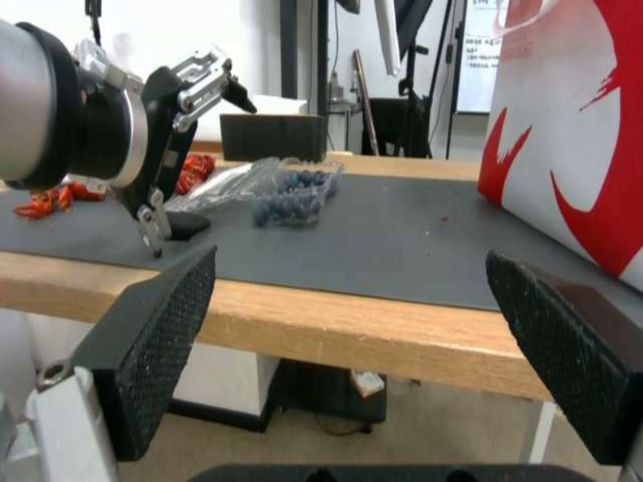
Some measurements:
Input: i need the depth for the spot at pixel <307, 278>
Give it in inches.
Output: 10.6 in.
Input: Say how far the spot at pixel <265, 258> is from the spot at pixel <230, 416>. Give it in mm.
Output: 1017 mm
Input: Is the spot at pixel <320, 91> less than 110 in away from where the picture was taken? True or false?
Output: true
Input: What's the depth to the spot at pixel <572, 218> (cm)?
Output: 30.3 cm from the camera.
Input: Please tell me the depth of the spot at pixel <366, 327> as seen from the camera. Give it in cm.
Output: It's 21.5 cm away.
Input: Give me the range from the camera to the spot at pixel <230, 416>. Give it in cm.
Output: That's 116.5 cm.
